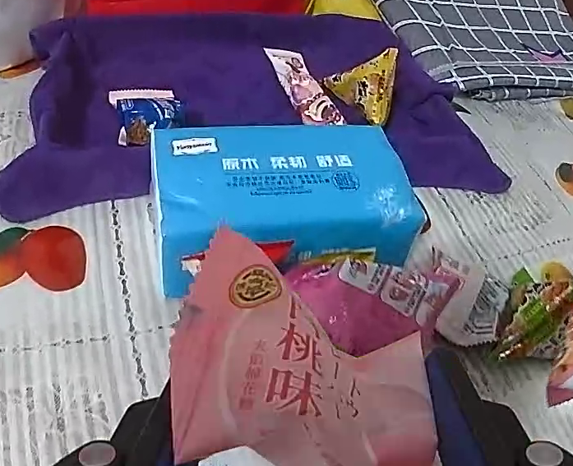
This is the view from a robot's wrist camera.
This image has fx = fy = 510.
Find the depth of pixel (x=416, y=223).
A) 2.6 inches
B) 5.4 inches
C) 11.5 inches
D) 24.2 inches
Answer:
C
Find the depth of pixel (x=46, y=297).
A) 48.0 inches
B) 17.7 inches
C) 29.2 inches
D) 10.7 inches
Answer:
D
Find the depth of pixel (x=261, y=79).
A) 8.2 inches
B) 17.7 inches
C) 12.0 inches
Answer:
B
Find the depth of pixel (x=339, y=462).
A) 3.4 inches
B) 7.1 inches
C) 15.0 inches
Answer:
A
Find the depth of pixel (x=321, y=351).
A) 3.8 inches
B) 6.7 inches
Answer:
A
